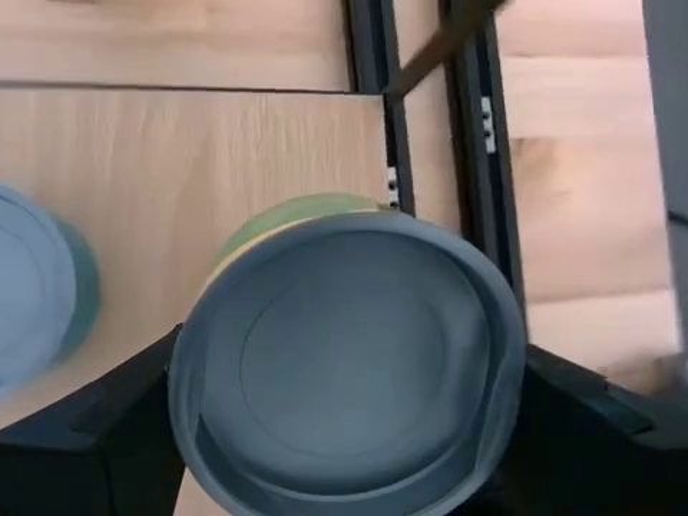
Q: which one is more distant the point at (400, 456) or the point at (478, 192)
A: point at (478, 192)
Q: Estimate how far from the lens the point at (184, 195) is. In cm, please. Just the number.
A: 17.8
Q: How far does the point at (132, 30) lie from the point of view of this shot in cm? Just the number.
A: 21.9
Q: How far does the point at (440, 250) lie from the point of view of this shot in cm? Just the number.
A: 8.4
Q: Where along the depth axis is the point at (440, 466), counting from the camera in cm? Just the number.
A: 9.6
